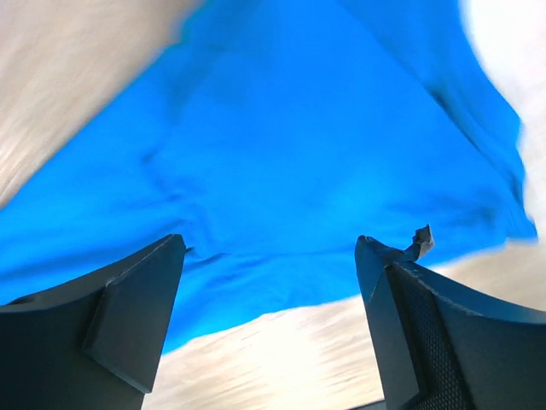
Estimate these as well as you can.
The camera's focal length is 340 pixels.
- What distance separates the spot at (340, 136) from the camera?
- 0.193 meters
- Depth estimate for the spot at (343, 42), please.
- 0.166 meters
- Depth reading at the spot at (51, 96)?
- 0.203 meters
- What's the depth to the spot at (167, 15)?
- 0.173 meters
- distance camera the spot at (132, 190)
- 0.237 meters
